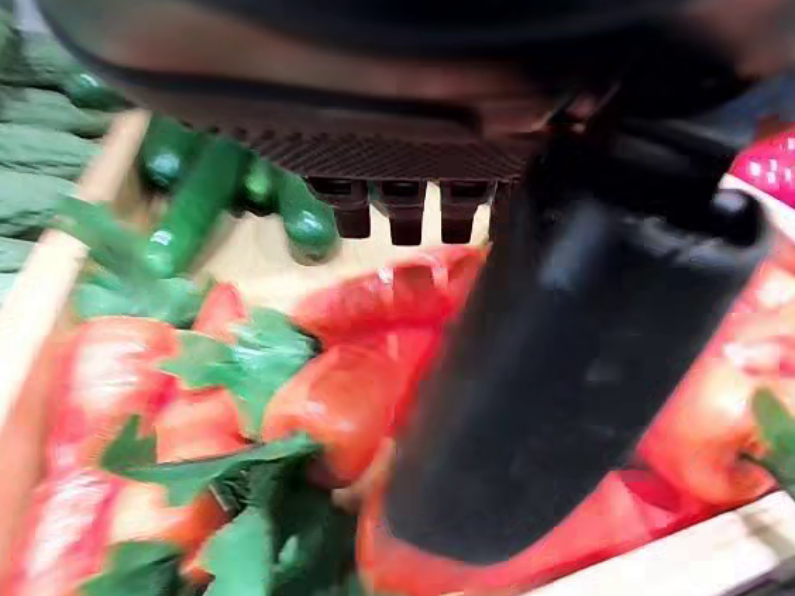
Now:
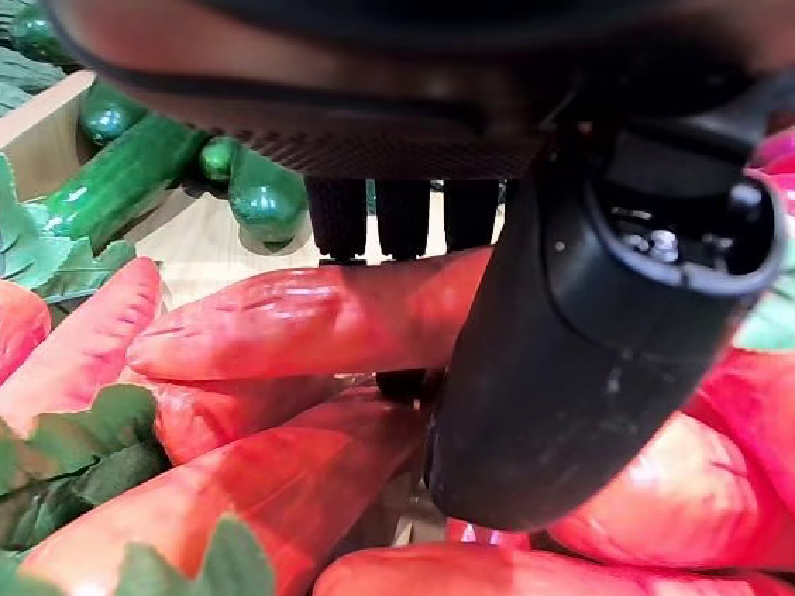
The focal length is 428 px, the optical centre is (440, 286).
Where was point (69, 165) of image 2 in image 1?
[143, 207]
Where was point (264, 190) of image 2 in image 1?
[306, 214]
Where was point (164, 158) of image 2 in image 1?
[218, 192]
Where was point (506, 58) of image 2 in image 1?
on the gripper
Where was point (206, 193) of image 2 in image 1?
[252, 215]
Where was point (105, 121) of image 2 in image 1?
[164, 164]
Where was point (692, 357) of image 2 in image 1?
on the gripper
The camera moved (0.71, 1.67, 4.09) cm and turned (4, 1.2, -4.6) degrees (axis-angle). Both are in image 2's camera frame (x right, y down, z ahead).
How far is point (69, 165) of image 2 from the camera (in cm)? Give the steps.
Match in image 1: (143, 207)
Lens distortion: small
Without the rotation = (143, 207) rotated by (-4, -1.2, 4.6) degrees = (139, 213)
Disparity in x = 139 - 69 = 70 px
Pixels from centre = 139 - 440 = -301 px
Depth = (focal length × move right - pixels from centre × move ahead) / disparity = (428 × 0.71 - (-301) × 4.09) / 70 = (303.88 - (-1231.09)) / 70 = 1534.97 / 70 = 21.9 cm
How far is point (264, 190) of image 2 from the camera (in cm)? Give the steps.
Match in image 1: (306, 214)
Lens distortion: small
Without the rotation = (306, 214) rotated by (-4, -1.2, 4.6) degrees = (303, 233)
Disparity in y = 233 - 190 = 43 px
Pixels from centre = 233 - 286 = -53 px
Depth = (focal length × move down - pixels from centre × move ahead) / disparity = (428 × 1.67 - (-53) × 4.09) / 43 = (714.76 - (-216.77)) / 43 = 931.53 / 43 = 21.7 cm
